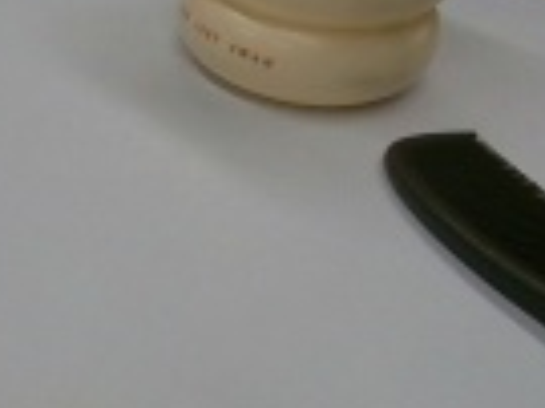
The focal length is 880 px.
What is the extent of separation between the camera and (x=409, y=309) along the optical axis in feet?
0.874

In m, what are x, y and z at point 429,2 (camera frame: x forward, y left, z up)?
(0.331, -0.053, 0.070)

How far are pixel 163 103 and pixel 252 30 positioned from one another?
1.65 inches

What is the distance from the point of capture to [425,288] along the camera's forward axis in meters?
0.275

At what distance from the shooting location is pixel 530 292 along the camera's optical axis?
27.2 centimetres

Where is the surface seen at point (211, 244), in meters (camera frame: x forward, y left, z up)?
(0.273, 0.019, -0.013)

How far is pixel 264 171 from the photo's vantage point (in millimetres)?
309

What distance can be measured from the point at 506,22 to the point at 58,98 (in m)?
0.223

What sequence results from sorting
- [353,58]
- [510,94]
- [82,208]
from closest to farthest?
[82,208], [353,58], [510,94]

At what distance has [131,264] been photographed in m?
0.258

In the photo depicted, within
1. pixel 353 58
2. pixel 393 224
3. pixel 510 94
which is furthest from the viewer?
pixel 510 94

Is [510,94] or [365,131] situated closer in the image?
[365,131]

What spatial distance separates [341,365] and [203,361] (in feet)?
0.121

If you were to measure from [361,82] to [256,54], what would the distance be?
4.0cm

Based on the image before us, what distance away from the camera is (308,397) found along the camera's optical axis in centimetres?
23.0

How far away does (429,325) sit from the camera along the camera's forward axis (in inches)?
10.30

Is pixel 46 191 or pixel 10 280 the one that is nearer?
pixel 10 280

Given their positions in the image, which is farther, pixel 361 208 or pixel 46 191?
pixel 361 208

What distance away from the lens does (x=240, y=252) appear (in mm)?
272

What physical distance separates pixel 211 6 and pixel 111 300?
0.457 ft

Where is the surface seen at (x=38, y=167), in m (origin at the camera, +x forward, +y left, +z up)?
(0.287, 0.078, 0.012)

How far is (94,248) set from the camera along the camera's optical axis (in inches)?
10.24

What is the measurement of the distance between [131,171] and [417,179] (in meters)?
0.095
